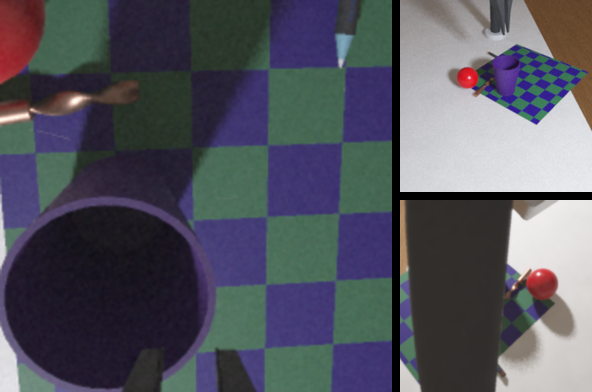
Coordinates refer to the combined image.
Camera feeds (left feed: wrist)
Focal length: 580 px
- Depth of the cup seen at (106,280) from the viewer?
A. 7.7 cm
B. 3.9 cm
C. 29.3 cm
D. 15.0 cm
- C
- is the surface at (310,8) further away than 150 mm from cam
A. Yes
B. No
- A
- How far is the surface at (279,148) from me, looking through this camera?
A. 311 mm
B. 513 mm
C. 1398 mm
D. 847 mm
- A
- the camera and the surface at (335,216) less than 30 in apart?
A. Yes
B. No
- A
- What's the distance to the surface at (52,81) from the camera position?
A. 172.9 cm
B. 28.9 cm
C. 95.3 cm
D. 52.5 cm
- B
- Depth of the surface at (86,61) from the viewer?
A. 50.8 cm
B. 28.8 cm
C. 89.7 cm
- B
